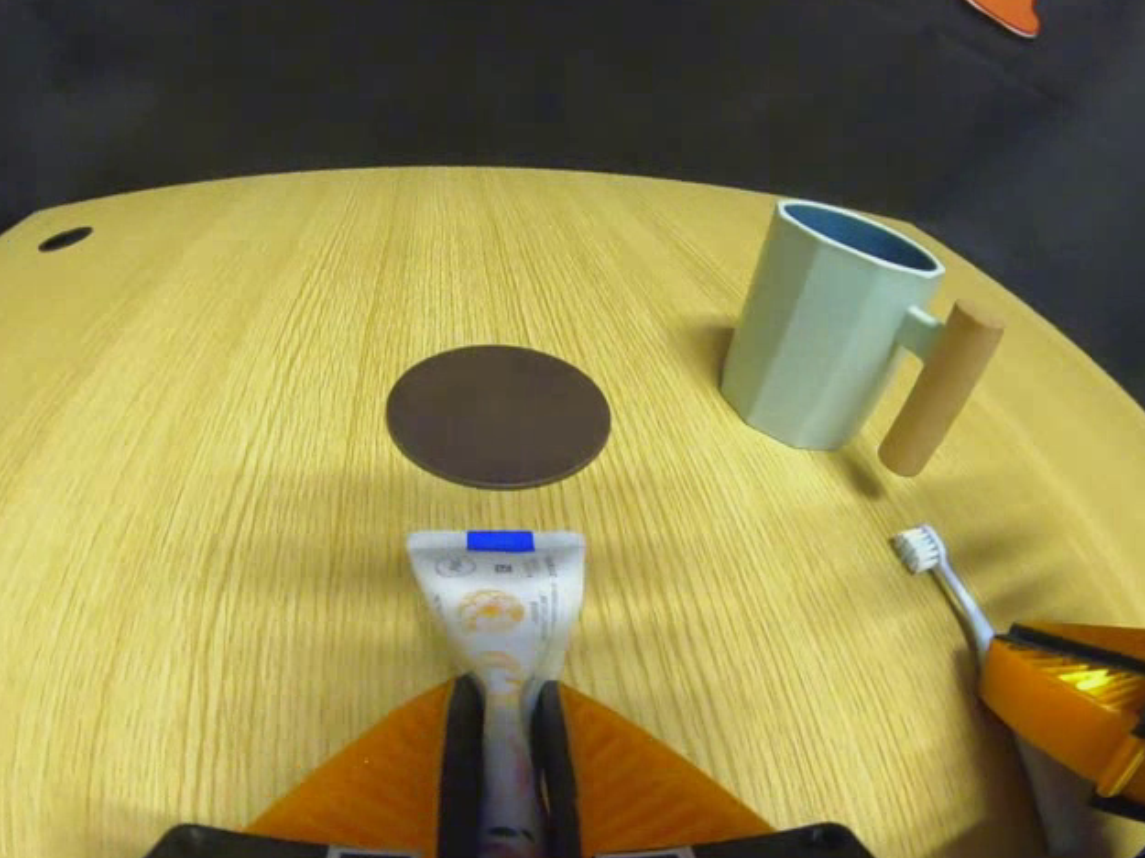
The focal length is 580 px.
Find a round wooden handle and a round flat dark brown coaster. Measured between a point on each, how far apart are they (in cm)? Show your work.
Round wooden handle: at (942, 393), depth ~ 16.9 cm
Round flat dark brown coaster: at (497, 415), depth ~ 23.9 cm
Difference in the image plane ~ 16.2 cm
Depth difference = 23.9 - 16.9 = 7.0 cm
Total distance = sqrt(difference in the image plane**2 + depth difference**2) = sqrt(16.2**2 + 7.0**2) = 17.6 cm
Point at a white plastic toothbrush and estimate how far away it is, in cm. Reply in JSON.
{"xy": [946, 587], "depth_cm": 17.8}
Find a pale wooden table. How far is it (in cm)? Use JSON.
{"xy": [66, 505], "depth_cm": 18.4}
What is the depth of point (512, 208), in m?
0.430
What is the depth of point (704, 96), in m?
0.466
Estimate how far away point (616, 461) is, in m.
0.225
